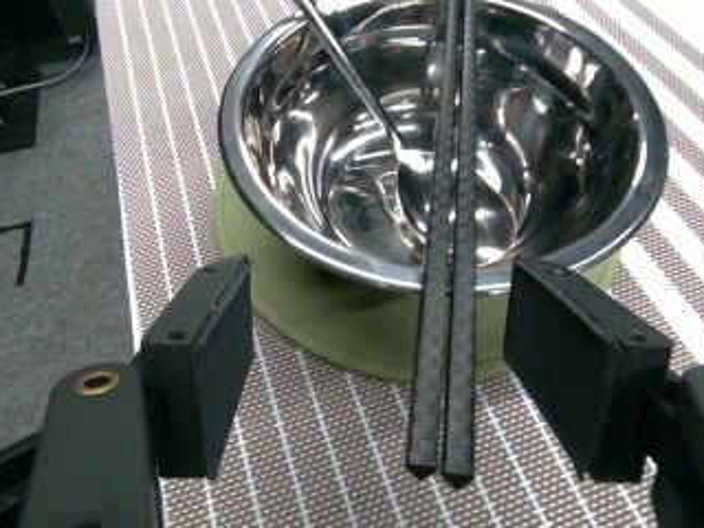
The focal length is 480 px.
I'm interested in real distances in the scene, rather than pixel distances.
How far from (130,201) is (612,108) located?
185mm

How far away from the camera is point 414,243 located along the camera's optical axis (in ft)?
0.583

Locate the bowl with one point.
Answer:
[544, 139]

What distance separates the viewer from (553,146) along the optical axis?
179mm

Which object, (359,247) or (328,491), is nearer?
(328,491)

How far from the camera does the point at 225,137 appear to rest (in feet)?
0.474

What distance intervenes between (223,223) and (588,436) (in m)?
0.148

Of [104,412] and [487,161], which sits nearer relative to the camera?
[104,412]

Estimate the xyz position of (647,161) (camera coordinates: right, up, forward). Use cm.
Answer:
(8.5, 3.0, 13.9)

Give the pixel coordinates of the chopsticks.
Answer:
(449,273)

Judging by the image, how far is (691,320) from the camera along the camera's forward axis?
169 millimetres

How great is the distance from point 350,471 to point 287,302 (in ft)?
0.193

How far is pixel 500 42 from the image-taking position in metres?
0.187

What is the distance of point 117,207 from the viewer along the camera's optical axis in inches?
40.82

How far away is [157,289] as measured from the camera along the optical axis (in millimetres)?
176

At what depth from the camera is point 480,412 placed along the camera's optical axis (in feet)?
0.500

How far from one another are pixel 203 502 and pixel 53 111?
1.371 metres

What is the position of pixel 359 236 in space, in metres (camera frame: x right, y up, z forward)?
(0.003, 0.010, 0.179)

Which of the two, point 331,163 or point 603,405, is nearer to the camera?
point 603,405
